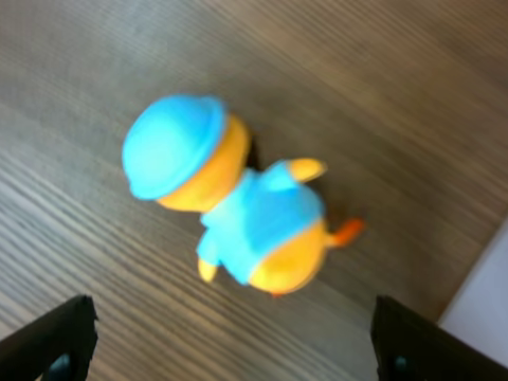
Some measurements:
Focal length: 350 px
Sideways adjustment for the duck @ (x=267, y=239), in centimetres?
Right by 1.4 centimetres.
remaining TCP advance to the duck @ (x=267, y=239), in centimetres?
4.7 centimetres.
